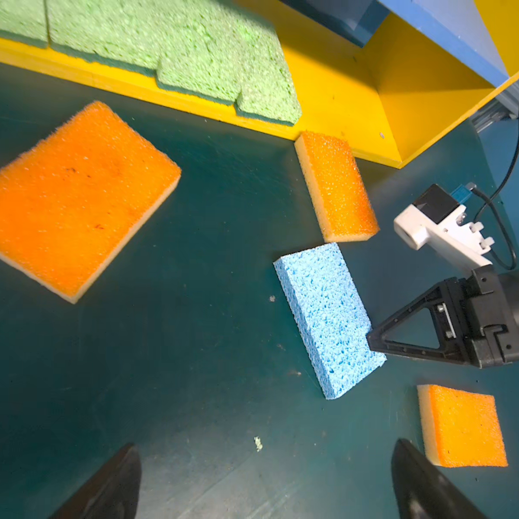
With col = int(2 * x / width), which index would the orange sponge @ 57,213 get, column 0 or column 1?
Column 0.
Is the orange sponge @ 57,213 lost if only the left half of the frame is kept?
No.
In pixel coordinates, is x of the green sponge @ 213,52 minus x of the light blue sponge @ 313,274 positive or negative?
Negative.
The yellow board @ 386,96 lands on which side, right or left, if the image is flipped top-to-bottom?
Right.
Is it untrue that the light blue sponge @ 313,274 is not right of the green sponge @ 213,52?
Yes.
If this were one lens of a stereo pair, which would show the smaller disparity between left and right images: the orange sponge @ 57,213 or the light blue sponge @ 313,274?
The light blue sponge.
